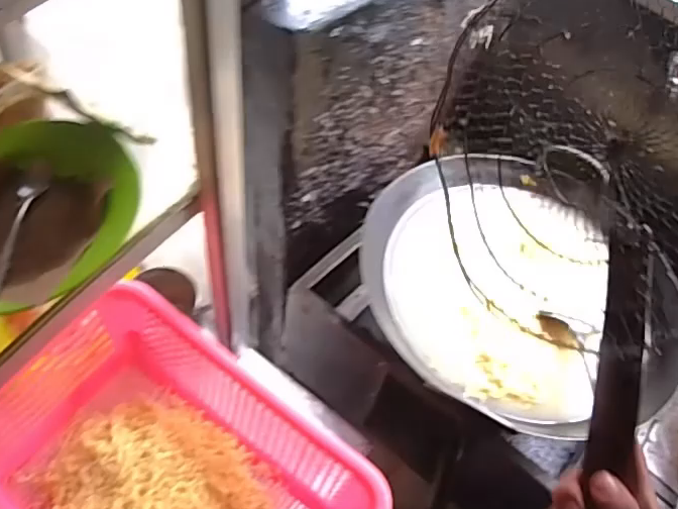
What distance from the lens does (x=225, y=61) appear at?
41.7 centimetres

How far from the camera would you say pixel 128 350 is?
0.68 meters

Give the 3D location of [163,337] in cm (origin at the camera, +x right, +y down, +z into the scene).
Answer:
(-18.8, 8.6, 64.5)

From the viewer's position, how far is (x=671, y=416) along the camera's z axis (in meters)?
0.79

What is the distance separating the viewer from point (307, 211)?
84.1 cm

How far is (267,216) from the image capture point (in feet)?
2.79

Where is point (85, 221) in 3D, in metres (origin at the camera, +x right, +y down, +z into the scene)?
(-0.216, -0.033, 0.502)

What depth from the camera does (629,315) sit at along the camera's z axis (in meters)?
0.38

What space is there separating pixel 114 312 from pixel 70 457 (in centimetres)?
17.4

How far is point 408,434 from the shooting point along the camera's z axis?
878 millimetres

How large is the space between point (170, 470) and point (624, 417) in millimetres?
429

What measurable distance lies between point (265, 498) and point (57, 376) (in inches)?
10.32

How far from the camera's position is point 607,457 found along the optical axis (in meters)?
0.35

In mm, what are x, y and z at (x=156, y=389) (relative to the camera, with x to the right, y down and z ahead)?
(-210, 153, 680)

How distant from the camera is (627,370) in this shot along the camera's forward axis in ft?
1.19
